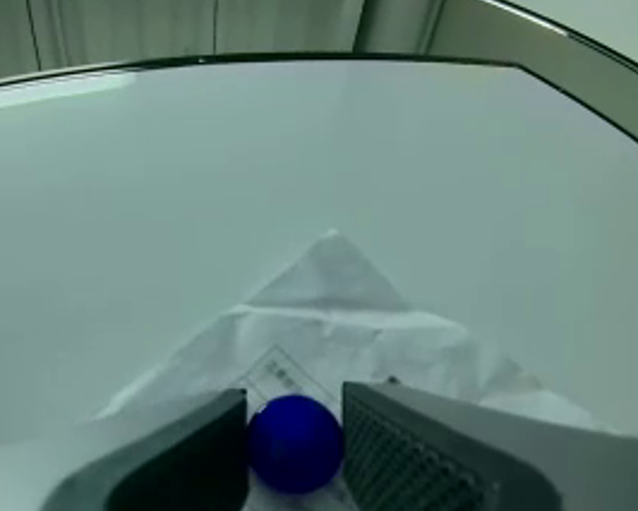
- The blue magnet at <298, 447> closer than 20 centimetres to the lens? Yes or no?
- yes
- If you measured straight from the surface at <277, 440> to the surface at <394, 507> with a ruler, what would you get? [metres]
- 0.036 metres
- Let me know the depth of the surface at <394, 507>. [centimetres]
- 7.9 centimetres
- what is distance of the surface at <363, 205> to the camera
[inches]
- 7.8 inches
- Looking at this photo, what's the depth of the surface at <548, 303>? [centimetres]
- 17.4 centimetres
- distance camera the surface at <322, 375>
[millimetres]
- 128 millimetres
